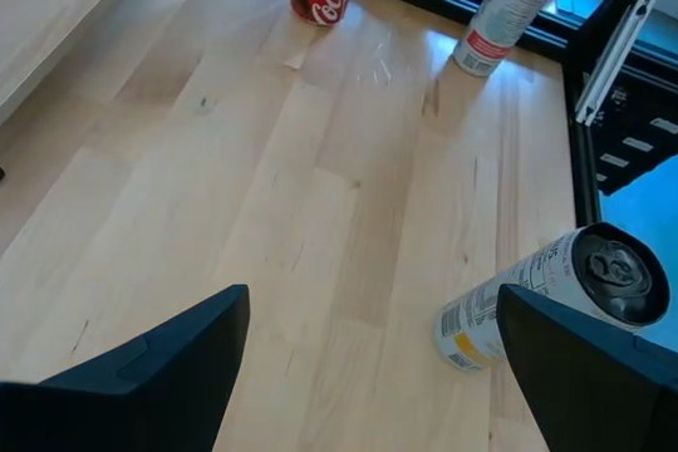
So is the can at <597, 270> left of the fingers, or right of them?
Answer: right
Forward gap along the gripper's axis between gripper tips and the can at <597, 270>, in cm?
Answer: 8.3
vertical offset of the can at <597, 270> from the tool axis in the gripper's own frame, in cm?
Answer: 3.1 down
